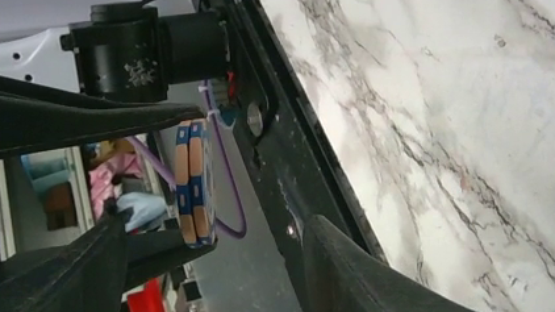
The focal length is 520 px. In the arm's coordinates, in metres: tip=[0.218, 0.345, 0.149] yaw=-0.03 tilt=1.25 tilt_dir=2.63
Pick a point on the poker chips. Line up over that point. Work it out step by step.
Poker chips: pixel (191, 184)
Where the gripper would land: (215, 222)
Gap right in the image ≈ -0.004 m
Gap up in the image ≈ 0.011 m
Image right, in the arm's axes = (cos(yaw), sin(yaw)) = (cos(-0.03), sin(-0.03)) = (1.000, -0.030)
Image up, in the arm's axes = (-sin(yaw), cos(yaw)) = (0.030, 1.000)
Move = gap right × image right + gap up × image up = -0.004 × (1.000, -0.030) + 0.011 × (0.030, 1.000) = (-0.004, 0.011) m
Goal = tip + move = (0.218, 0.345) + (-0.004, 0.011) = (0.214, 0.356) m
Distance to move = √((-0.004)² + 0.011²) = 0.012 m
Lined up already (within 0.02 m)? 0.012 < 0.02, so yes
